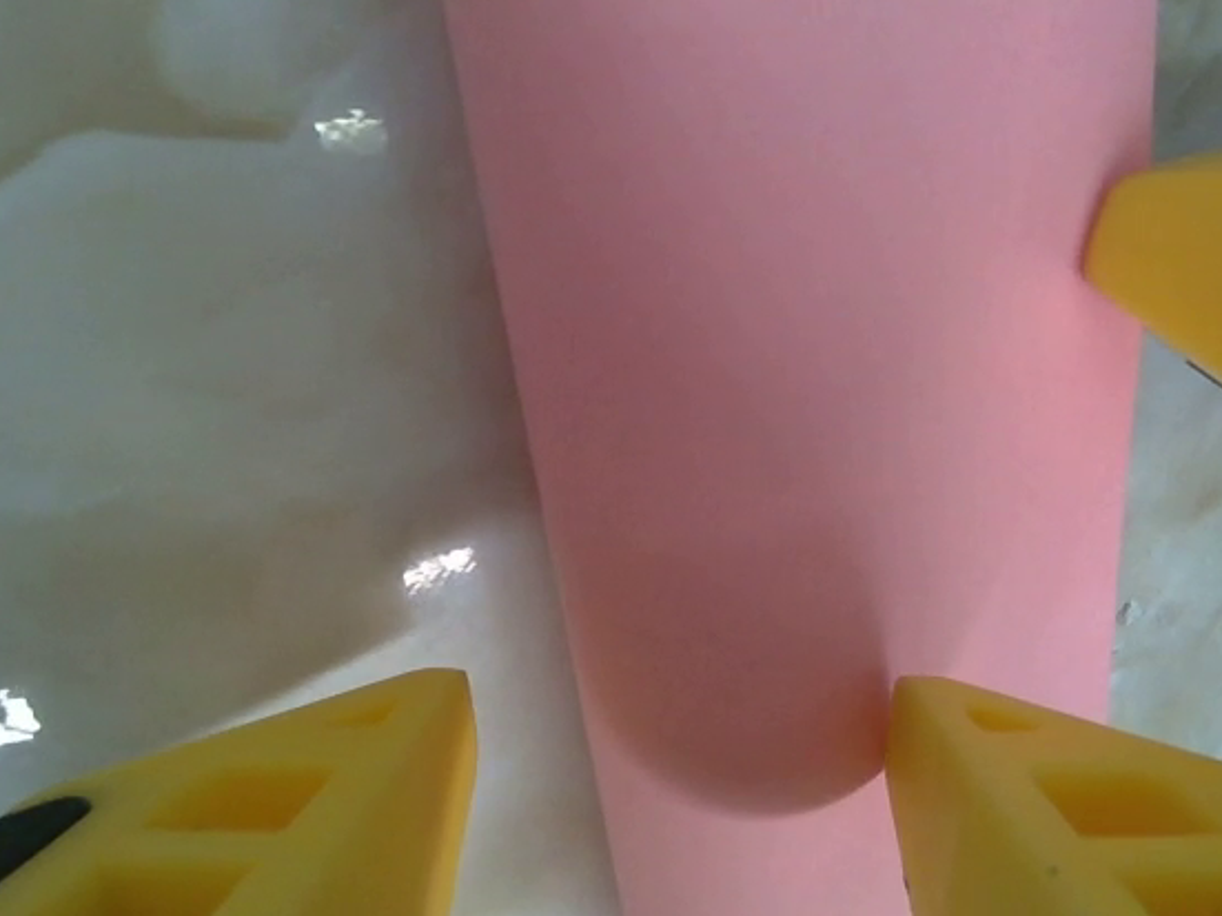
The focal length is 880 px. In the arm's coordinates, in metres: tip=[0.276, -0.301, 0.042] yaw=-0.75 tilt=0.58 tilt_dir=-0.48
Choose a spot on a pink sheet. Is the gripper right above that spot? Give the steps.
Pink sheet: pixel (806, 109)
Going straight down, the gripper lands at: (656, 687)
Error right in the picture ≈ 0.011 m
Error up in the picture ≈ 0.062 m
Picture right, in the arm's axes = (cos(yaw), sin(yaw)) = (cos(-0.75), sin(-0.75)) = (0.732, -0.682)
Picture up, in the arm's axes = (-sin(yaw), cos(yaw)) = (0.682, 0.732)
Move = error right × picture right + error up × picture up = 0.011 × (0.732, -0.682) + 0.062 × (0.682, 0.732) = (0.050, 0.038) m
Target = tip + move = (0.276, -0.301) + (0.050, 0.038) = (0.326, -0.263) m
Length of the move = √(0.050² + 0.038²) = 0.063 m
Lined up (within 0.02 m)? 0.063 ≥ 0.02, so no
